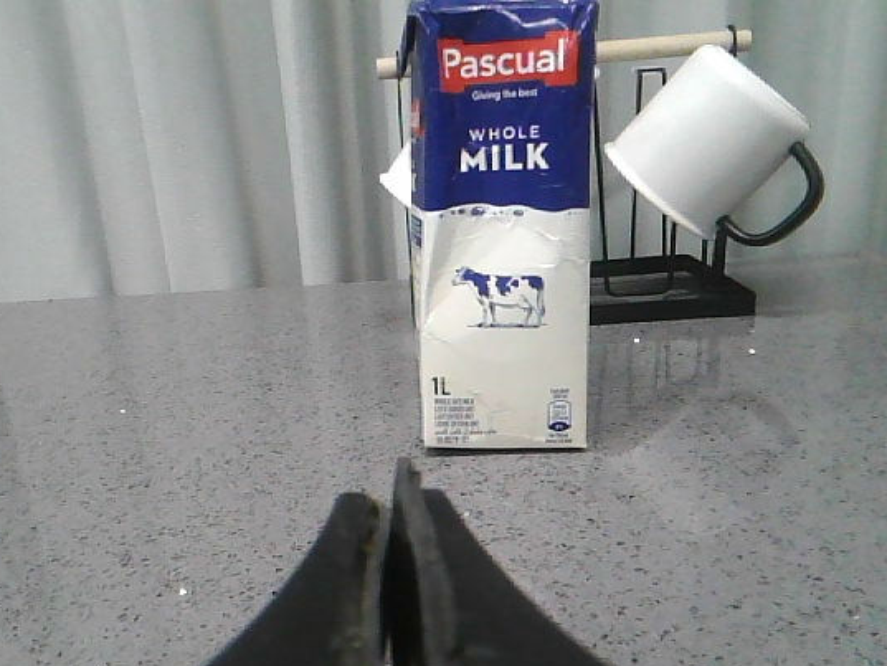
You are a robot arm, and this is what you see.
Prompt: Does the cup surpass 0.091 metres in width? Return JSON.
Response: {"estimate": true}

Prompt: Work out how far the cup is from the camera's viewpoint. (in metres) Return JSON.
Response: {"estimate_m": 0.475}

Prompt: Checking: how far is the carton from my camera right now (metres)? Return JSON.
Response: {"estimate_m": 0.316}

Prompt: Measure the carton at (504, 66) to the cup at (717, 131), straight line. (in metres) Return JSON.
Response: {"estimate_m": 0.218}

